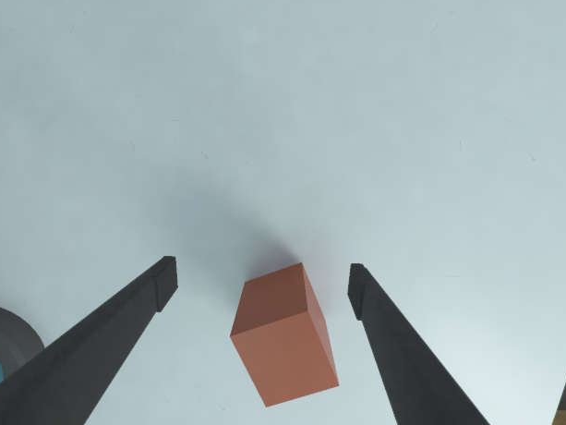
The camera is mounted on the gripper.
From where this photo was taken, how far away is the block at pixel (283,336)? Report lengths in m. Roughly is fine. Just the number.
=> 0.16
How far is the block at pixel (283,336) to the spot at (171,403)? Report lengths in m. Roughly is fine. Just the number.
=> 0.17
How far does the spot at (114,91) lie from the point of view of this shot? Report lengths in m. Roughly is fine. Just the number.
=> 0.18
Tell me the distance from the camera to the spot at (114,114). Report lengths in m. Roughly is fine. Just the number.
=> 0.18
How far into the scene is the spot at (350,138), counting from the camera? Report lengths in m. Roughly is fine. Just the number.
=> 0.19
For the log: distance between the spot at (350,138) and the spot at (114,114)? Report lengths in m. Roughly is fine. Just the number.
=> 0.16
